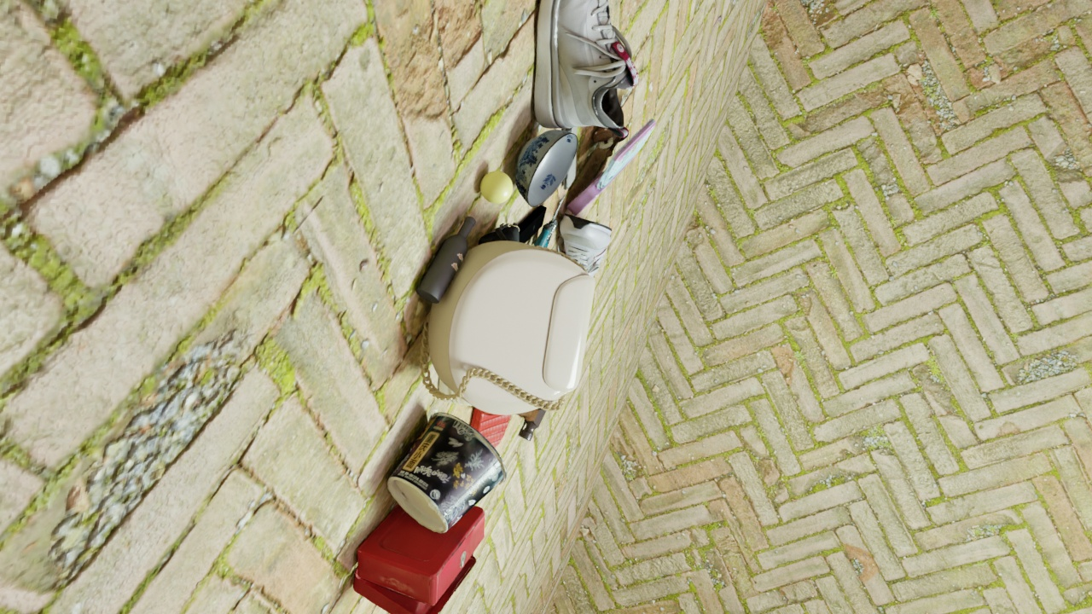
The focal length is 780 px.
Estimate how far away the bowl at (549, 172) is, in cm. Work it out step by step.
Edge pixels: (518, 190), (575, 134)
Real size ≈ 10.9 cm
Apparent size = sqrt((575 - 518)^2 + (190 - 134)^2) = 80 px
Depth = focal length * real size / apparent size = 780 * 10.9 / 80 = 106.3 cm
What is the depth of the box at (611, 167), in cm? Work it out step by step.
Edge pixels: (655, 123), (570, 214)
Real size ≈ 22.1 cm
Apparent size = sqrt((655 - 570)^2 + (214 - 123)^2) = 125 px
Depth = focal length * real size / apparent size = 780 * 22.1 / 125 = 137.9 cm
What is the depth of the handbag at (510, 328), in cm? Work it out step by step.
Edge pixels: (510, 241), (510, 415)
Real size ≈ 21.8 cm
Apparent size = 415 - 241 = 174 px
Depth = focal length * real size / apparent size = 780 * 21.8 / 174 = 97.7 cm
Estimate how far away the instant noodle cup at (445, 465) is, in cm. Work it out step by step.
Edge pixels: (480, 433), (403, 510)
Real size ≈ 14.6 cm
Apparent size = sqrt((480 - 403)^2 + (510 - 433)^2) = 109 px
Depth = focal length * real size / apparent size = 780 * 14.6 / 109 = 104.5 cm
